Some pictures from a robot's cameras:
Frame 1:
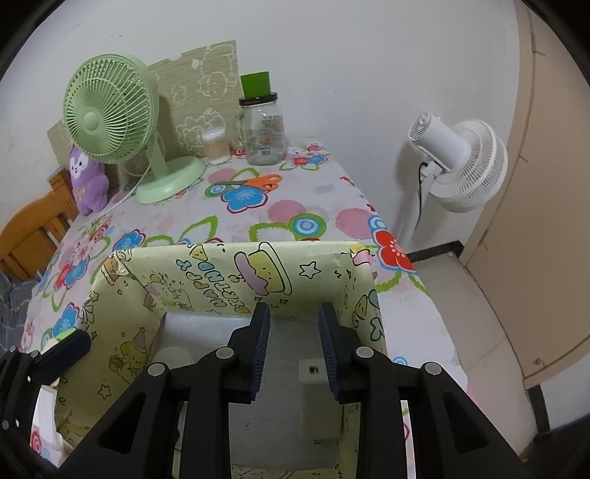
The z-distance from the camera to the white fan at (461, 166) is 430 mm.
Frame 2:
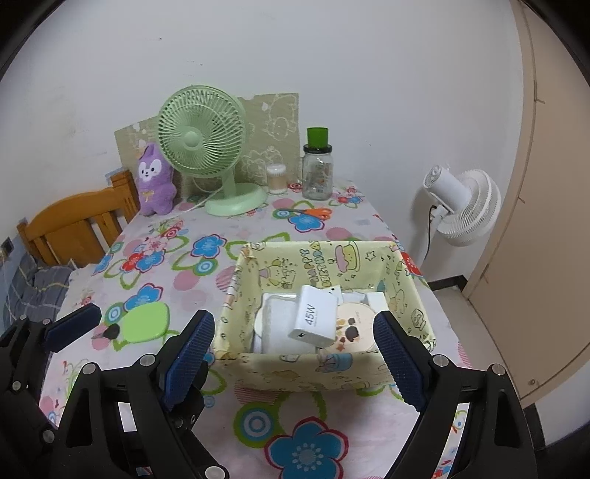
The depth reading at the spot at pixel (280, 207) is 561 mm.
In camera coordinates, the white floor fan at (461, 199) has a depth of 562 mm.
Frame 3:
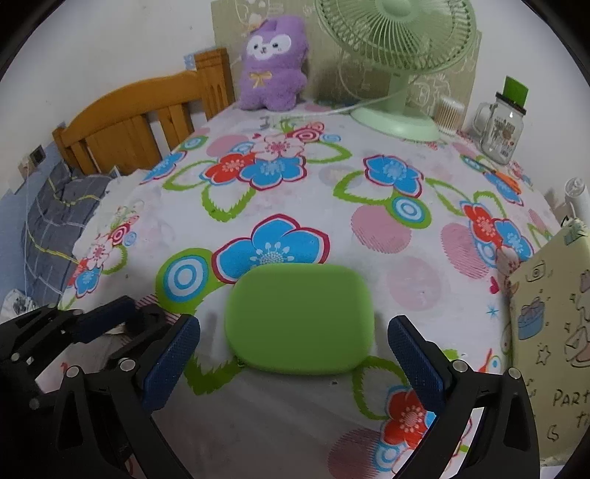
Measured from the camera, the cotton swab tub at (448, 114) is 307 mm away.
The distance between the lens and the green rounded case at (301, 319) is 126 mm.
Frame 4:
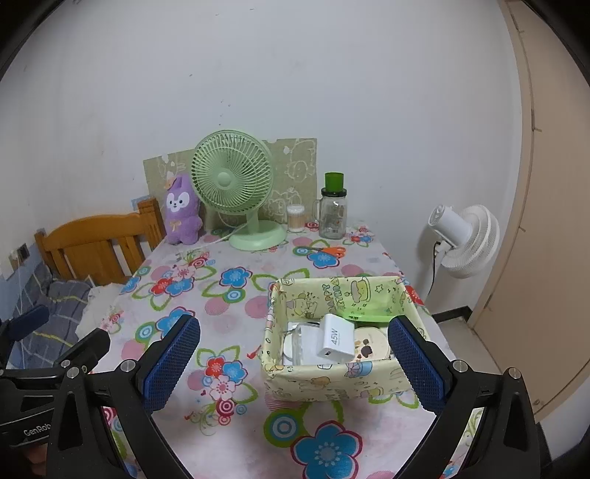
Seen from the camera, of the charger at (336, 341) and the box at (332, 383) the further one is the charger.
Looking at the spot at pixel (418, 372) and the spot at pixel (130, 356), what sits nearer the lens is the spot at pixel (418, 372).
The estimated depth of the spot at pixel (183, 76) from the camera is 492 mm.
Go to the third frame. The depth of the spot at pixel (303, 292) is 136 mm.
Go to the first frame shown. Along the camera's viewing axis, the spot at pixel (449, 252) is 1146 mm out.
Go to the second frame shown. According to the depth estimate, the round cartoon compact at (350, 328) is 237 mm from the camera.
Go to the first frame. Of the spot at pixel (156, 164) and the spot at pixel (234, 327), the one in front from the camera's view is the spot at pixel (234, 327).
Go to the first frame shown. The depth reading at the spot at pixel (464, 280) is 1009 mm.
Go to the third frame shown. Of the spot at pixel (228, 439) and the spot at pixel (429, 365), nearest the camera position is the spot at pixel (429, 365).
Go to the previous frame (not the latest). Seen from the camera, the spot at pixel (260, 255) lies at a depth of 168 mm.
